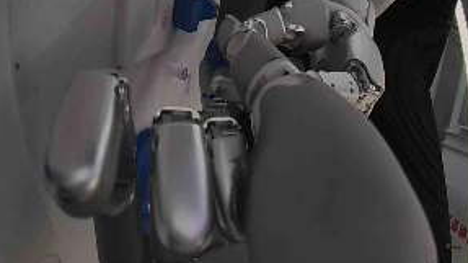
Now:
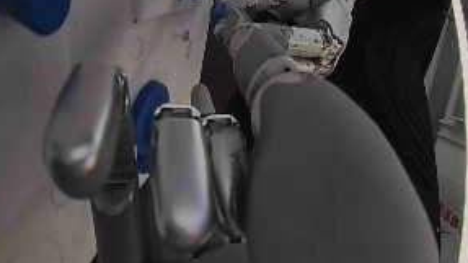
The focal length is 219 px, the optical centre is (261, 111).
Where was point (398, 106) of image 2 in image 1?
[406, 121]
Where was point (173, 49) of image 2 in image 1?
[169, 91]
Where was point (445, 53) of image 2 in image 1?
[449, 61]
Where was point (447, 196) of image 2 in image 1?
[455, 207]
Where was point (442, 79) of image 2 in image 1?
[446, 87]
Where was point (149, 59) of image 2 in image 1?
[140, 107]
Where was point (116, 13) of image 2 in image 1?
[93, 61]
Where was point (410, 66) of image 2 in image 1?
[416, 78]
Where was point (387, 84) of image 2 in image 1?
[394, 98]
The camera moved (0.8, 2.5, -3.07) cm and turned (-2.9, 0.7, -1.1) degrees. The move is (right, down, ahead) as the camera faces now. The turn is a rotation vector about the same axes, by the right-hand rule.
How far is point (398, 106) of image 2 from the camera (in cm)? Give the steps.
Match in image 1: (406, 121)
Lens distortion: too large to triangulate
Depth ≈ 101.2 cm
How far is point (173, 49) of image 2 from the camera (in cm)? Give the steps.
Match in image 1: (169, 91)
Lens distortion: too large to triangulate
Depth ≈ 22.1 cm
